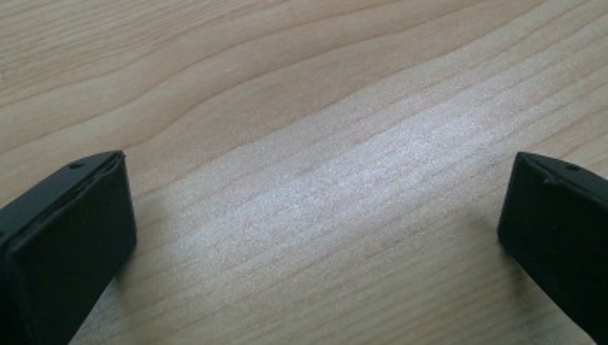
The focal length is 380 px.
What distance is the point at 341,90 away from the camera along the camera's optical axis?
116mm

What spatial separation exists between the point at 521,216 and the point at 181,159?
86mm

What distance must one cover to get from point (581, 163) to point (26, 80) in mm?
169

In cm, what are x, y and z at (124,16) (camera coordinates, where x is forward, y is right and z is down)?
(12.4, -6.1, -5.3)

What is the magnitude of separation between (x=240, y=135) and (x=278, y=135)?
0.011 m

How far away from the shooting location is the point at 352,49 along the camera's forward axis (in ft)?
0.400

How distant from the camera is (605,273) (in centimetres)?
6.3

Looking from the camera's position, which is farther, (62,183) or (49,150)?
(49,150)

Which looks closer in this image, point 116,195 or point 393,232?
point 116,195

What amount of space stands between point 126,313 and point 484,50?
13.1cm

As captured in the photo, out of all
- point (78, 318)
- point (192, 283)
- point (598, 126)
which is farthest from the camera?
point (598, 126)

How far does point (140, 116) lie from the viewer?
11.0cm

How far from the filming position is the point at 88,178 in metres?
0.070

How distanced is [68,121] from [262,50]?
2.48 inches

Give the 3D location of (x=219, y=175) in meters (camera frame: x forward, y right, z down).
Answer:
(0.105, -0.024, 0.001)

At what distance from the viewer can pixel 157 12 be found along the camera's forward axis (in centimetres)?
12.5

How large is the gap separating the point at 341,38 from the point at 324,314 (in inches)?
3.36

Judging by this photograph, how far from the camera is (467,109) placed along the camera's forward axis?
115 millimetres

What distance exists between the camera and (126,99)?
0.370 feet

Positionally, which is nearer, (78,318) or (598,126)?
(78,318)

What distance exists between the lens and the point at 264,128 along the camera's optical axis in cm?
11.0

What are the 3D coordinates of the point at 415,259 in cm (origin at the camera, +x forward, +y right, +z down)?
(9.7, 2.9, 2.2)

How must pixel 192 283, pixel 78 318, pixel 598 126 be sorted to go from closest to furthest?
pixel 78 318, pixel 192 283, pixel 598 126
